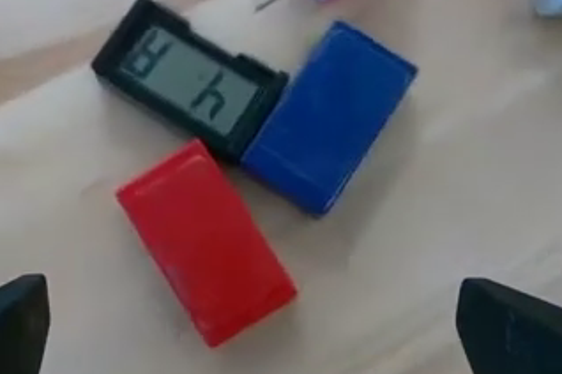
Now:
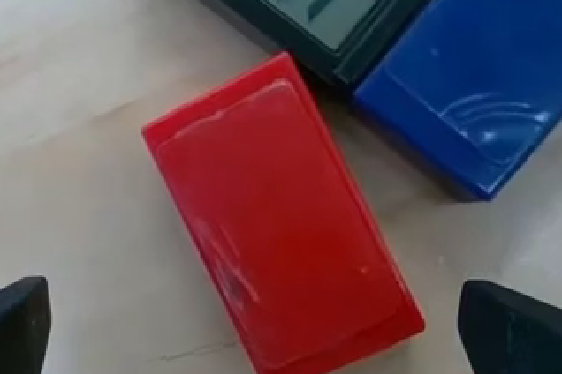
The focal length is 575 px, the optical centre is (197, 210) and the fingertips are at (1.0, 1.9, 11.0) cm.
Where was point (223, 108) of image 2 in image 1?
[164, 175]
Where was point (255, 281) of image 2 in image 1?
[193, 276]
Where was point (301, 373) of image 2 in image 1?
[228, 330]
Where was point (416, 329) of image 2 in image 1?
[293, 296]
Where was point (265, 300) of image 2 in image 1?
[201, 284]
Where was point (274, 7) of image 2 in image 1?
[189, 113]
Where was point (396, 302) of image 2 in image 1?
[281, 281]
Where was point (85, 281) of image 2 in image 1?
[81, 296]
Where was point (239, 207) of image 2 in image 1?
[180, 232]
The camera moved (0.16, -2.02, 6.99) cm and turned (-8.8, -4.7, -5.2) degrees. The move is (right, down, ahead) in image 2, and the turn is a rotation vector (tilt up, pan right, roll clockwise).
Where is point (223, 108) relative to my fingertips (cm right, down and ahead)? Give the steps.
Same point in image 1: (164, 175)
Lens distortion: small
Without the rotation = (164, 175) rotated by (8.8, 4.7, 5.2) degrees = (218, 84)
Shift in y = 84 − 108 = -24 px
Pixels from centre = 84 − 210 = -126 px
Depth = (focal length × move down − pixels from centre × move ahead) ÷ shift = (575 × (-2.02) − (-126) × 6.99) ÷ (-24) = (-1161.5 − (-880.74)) ÷ (-24) = -280.76 ÷ (-24) = 11.7 cm
Right of the camera = (x − centre x) × depth ÷ focal length = (223 − 197) × 11.7 ÷ 575 = 0.5 cm
Down from the camera = (y − centre y) × depth ÷ focal length = (108 − 210) × 11.7 ÷ 575 = -2.1 cm
From the fingertips = (right, down, depth) − fingertips = (0.5, -2.1, 11.7) − (1.0, 1.9, 11.0) = (-0.5, -4.0, 0.7) cm
Between the fingers? no
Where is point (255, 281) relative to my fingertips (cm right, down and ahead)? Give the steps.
Same point in image 1: (193, 276)
Lens distortion: small
Without the rotation = (193, 276) rotated by (8.8, 4.7, 5.2) degrees = (238, 189)
Shift in y = 189 − 281 = -92 px
Pixels from centre = 189 − 210 = -21 px
Depth = (focal length × move down − pixels from centre × move ahead) ÷ shift = (575 × (-2.02) − (-21) × 6.99) ÷ (-92) = (-1161.5 − (-146.79)) ÷ (-92) = -1014.71 ÷ (-92) = 11.0 cm
Right of the camera = (x − centre x) × depth ÷ focal length = (255 − 197) × 11.0 ÷ 575 = 1.1 cm
Down from the camera = (y − centre y) × depth ÷ focal length = (281 − 210) × 11.0 ÷ 575 = 1.4 cm
From the fingertips = (right, down, depth) − fingertips = (1.1, 1.4, 11.0) − (1.0, 1.9, 11.0) = (0.1, -0.5, 0.0) cm
Between the fingers? yes
